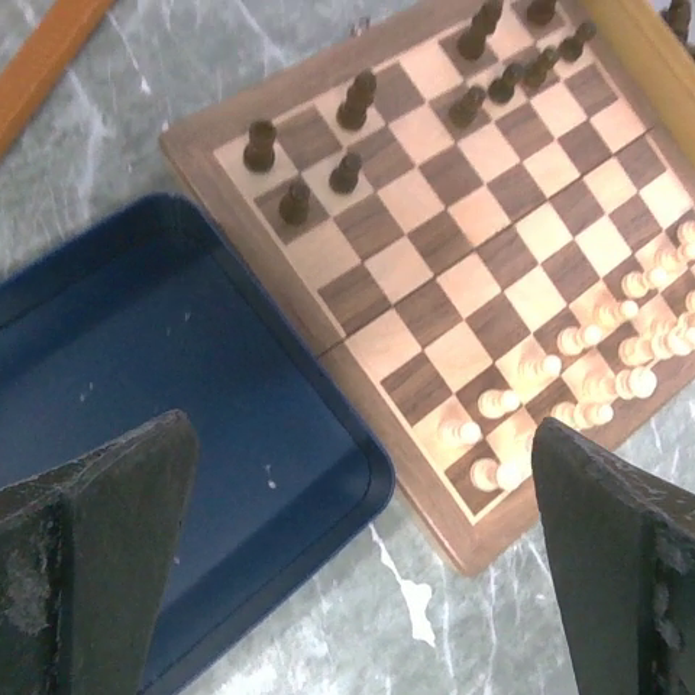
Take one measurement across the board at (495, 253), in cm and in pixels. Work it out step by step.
Real span ≈ 28.6 cm
Opposite edges: (345, 40), (625, 438)
Span in the image = √((625 − 345)² + (438 − 40)²) = 487 px
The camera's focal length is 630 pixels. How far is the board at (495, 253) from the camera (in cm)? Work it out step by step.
Depth = focal length × real span ÷ span in the image = 630 × 28.6 ÷ 487 = 37.0 cm
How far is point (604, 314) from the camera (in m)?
0.37
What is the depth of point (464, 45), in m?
0.38
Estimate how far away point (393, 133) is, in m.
0.36
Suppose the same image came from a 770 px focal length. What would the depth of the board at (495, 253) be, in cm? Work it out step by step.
Depth = focal length × real span ÷ span in the image = 770 × 28.6 ÷ 487 = 45.2 cm
